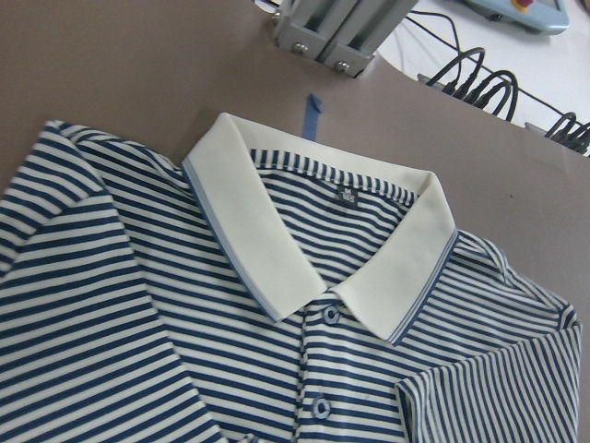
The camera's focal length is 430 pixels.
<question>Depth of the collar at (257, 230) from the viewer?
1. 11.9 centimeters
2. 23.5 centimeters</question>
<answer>2. 23.5 centimeters</answer>
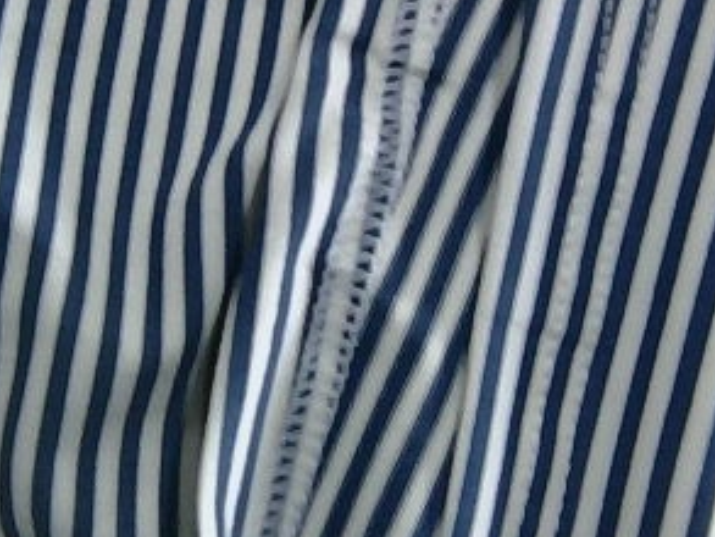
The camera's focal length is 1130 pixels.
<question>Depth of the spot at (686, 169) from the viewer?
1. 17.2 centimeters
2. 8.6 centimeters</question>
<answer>1. 17.2 centimeters</answer>
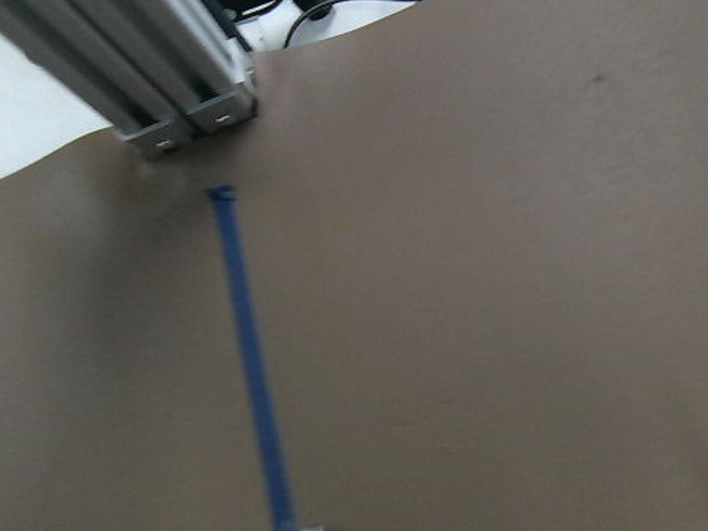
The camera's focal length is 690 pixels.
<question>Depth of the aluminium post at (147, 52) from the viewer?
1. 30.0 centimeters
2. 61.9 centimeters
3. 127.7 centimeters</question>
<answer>1. 30.0 centimeters</answer>
